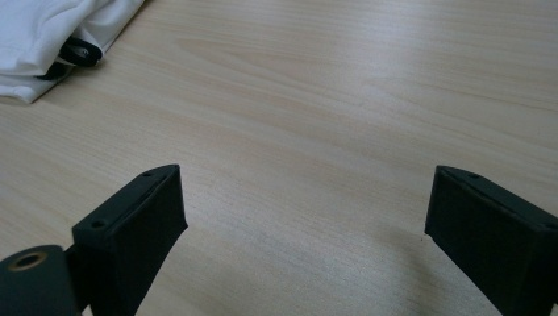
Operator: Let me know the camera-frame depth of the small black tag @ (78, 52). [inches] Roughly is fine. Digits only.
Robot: 8
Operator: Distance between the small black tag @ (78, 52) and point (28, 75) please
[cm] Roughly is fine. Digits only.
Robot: 4
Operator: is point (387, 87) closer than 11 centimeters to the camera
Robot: No
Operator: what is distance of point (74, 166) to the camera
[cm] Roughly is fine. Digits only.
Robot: 16
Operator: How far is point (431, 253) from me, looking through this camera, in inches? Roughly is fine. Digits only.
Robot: 4
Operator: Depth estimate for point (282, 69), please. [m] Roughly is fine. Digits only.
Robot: 0.18
